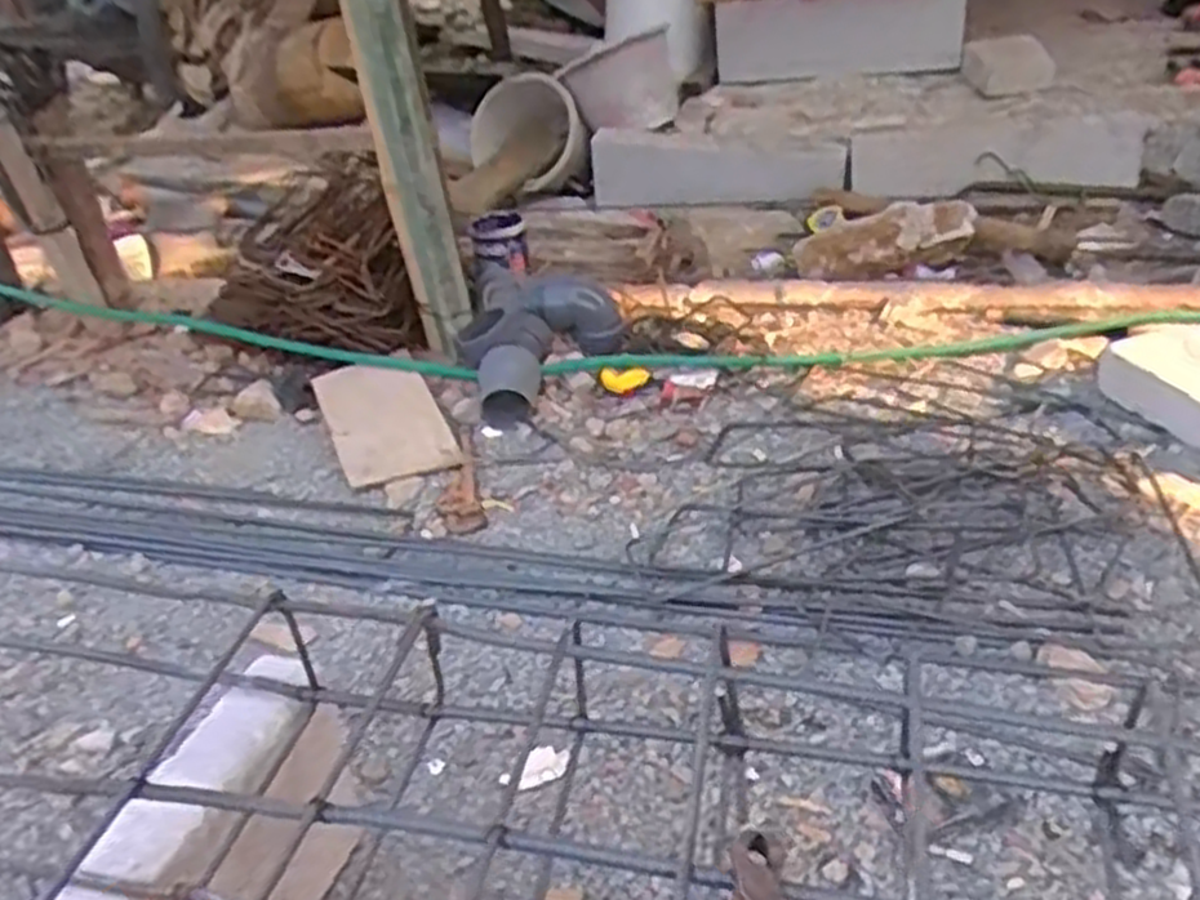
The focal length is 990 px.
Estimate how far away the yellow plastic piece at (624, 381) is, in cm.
160.6
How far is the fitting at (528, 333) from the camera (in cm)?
157.3
